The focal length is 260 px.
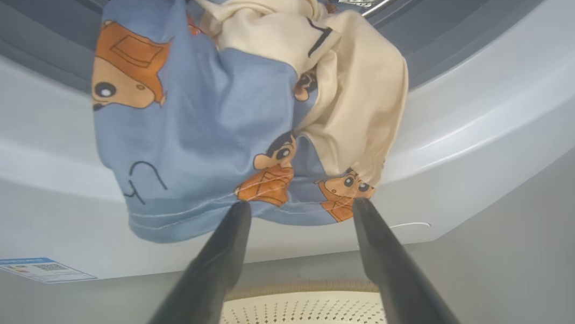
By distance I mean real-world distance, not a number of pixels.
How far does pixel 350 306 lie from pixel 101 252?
29.4 cm

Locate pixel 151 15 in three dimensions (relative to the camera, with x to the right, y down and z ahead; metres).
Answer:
(-0.062, -0.067, 0.122)

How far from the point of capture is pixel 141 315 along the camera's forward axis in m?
0.366

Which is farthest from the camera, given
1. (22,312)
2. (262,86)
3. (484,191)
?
(22,312)

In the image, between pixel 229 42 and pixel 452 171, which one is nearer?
pixel 229 42

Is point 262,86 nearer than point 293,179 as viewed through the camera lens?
Yes

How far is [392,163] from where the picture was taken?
229 mm

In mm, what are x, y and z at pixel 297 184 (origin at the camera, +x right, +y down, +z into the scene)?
(6, 13, 153)

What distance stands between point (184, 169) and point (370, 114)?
0.100 meters

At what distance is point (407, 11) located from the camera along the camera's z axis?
17.5 cm

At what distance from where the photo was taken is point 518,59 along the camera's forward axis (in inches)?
5.93

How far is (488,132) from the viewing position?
19.2cm

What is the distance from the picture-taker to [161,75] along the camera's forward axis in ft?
0.365

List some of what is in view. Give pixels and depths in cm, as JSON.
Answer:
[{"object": "washing machine", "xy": [476, 132], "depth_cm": 19.6}]

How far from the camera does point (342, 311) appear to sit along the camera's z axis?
334mm

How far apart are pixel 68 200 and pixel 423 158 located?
284 mm

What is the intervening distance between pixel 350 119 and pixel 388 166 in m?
0.109

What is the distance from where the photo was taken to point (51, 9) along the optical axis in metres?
0.147
